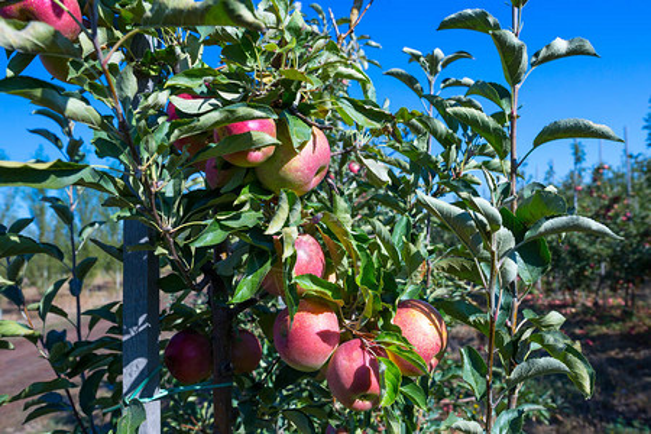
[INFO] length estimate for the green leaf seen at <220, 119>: 3.7 inches
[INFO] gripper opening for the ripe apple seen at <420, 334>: 3.2 inches
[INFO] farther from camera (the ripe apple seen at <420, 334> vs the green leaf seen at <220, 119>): The ripe apple
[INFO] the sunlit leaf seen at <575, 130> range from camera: 23.0 inches
